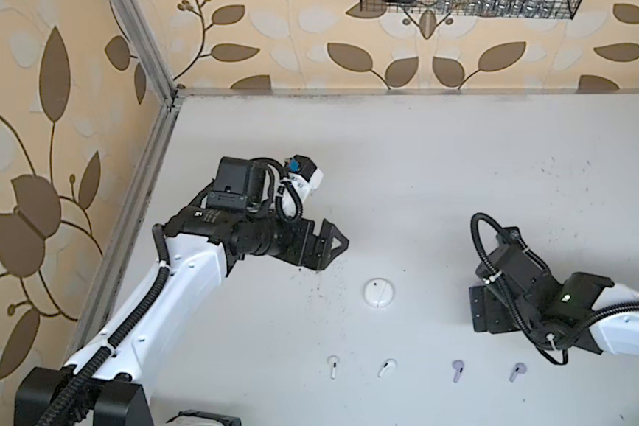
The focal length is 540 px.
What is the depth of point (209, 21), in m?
1.122
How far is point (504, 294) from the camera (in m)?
0.675
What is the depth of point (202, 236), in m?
0.576
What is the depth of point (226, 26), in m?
1.130
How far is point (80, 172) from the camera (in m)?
0.954
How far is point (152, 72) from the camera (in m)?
1.200
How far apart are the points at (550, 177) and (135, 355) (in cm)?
83.4
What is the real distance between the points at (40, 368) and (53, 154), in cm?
53.7
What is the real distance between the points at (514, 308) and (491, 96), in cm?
64.4
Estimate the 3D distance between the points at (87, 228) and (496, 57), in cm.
87.6
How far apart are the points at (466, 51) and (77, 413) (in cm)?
95.0
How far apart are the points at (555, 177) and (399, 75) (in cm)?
41.0
